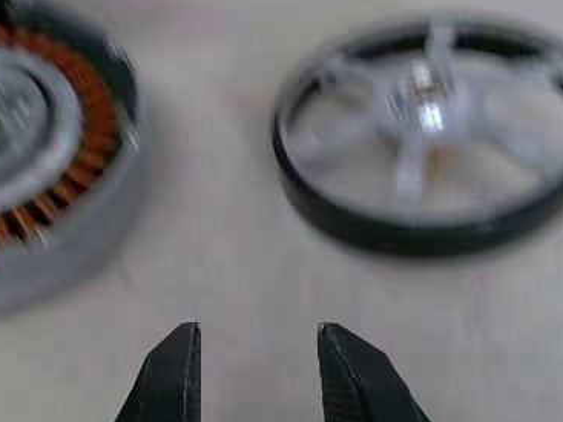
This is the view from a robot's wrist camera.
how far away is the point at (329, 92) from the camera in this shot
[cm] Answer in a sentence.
The point at (329, 92) sits 19.7 cm from the camera.

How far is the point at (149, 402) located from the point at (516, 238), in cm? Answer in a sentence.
A straight line from the point at (149, 402) to the point at (516, 238) would be 12.4 cm long.

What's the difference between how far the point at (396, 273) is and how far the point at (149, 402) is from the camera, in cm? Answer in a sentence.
From the viewpoint, the point at (396, 273) is farther than the point at (149, 402) by approximately 9.7 cm.

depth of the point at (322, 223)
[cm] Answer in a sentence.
The point at (322, 223) has a depth from the camera of 16.2 cm.

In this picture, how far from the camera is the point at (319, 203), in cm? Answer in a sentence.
From where the picture was taken, the point at (319, 203) is about 15.6 cm away.

